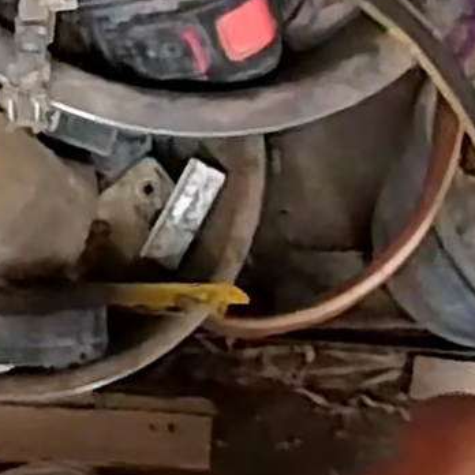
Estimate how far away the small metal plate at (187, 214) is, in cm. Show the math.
Edges: (210, 165), (156, 265)
Actual size ≈ 9.0 cm
Size in the image = √((210 - 156)² + (265 - 165)²) = 114 px
Focal length ≈ 1000 px
Distance from the camera = focal length × actual size / size in the image = 1000 × 9.0 / 114 = 78.9 cm
